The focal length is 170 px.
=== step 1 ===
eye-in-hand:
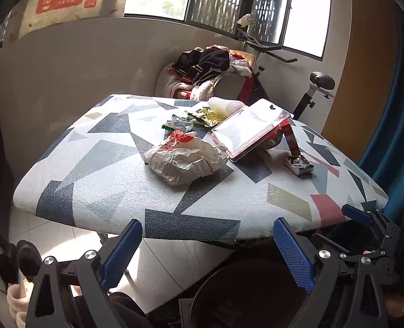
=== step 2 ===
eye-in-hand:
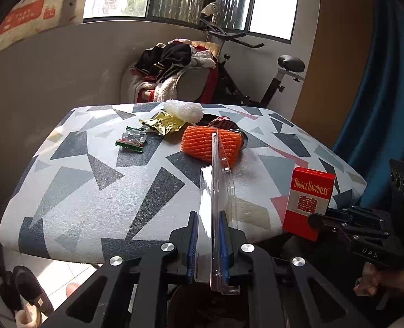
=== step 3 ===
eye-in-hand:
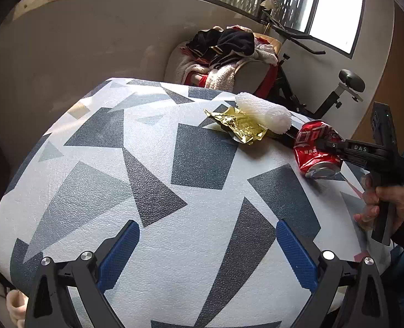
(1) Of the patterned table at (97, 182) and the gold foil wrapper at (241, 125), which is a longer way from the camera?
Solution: The gold foil wrapper is more distant.
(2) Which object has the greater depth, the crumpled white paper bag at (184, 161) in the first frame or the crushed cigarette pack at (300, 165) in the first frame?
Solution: The crushed cigarette pack is farther.
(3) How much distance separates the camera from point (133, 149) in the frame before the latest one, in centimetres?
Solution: 34.6 cm or so.
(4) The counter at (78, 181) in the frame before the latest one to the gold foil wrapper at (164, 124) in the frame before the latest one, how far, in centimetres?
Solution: About 25.3 cm.
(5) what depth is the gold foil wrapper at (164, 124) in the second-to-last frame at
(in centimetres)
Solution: Somewhere near 42.5 cm.
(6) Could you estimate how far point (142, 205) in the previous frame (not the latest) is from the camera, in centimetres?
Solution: Depth: 24.2 cm.
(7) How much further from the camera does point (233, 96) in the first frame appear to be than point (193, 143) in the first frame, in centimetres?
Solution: It's 84.2 cm farther away.
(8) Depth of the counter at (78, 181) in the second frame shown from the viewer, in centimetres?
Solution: The depth is 25.5 cm.
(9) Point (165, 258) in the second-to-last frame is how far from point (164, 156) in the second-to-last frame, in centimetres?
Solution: That's roughly 29.2 cm.
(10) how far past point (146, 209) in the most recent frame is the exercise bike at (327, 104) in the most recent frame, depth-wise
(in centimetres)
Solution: The gap is 69.1 cm.
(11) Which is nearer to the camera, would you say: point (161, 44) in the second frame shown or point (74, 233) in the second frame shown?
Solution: Point (74, 233) in the second frame shown is the nearer one.
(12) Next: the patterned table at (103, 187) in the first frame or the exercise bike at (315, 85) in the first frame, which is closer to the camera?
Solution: the patterned table
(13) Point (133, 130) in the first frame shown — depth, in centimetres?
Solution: Maybe 36.5 cm.
